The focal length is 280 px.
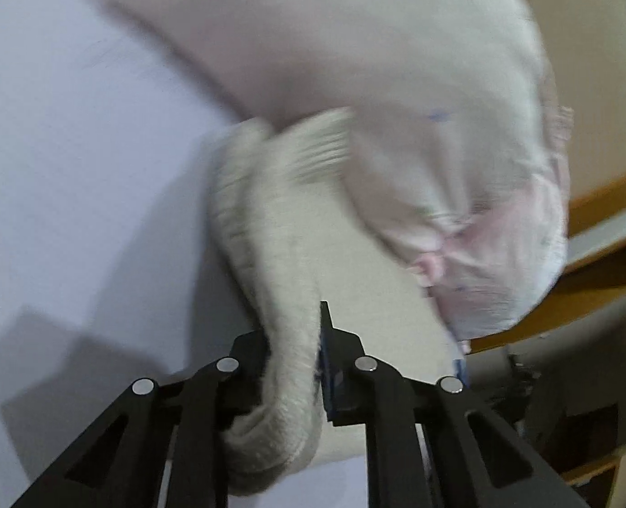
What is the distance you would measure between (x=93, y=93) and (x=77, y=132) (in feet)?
0.096

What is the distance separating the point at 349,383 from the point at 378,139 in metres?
0.195

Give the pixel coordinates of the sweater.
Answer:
[285, 290]

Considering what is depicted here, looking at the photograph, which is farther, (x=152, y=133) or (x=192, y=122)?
(x=192, y=122)

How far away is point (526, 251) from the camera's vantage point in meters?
0.398

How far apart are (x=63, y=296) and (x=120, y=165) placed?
2.58 inches

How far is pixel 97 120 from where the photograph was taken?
0.091 meters

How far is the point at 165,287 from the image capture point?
0.346 feet

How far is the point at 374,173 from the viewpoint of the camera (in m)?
0.242

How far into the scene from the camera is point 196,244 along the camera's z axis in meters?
0.127

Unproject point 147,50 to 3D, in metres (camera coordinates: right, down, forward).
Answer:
(-0.110, -0.137, 0.127)

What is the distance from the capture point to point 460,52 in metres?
0.159

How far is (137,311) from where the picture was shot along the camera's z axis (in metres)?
0.091

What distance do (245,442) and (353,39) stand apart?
0.716 ft

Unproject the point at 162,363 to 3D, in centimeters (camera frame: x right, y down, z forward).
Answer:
(-5.8, 4.4, 9.2)

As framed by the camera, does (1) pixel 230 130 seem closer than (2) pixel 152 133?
No

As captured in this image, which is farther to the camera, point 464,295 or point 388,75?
point 464,295

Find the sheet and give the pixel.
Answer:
(50, 172)

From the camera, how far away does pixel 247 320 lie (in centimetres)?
13.8
